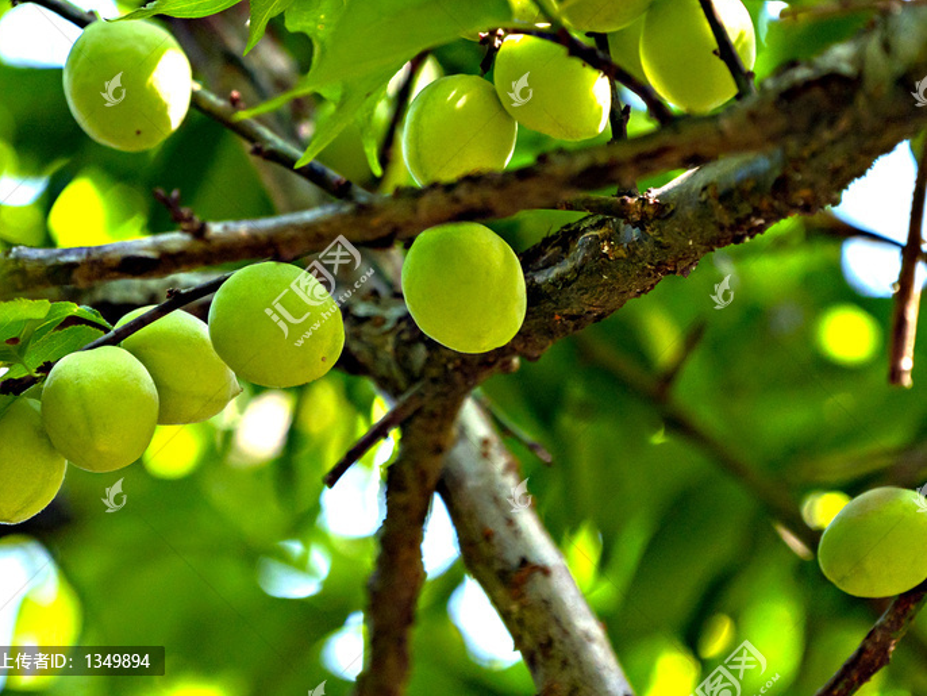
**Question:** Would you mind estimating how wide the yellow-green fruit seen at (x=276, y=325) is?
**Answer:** Close to 3.1 cm.

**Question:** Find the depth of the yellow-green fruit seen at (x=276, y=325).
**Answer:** 32.9 cm, roughly.

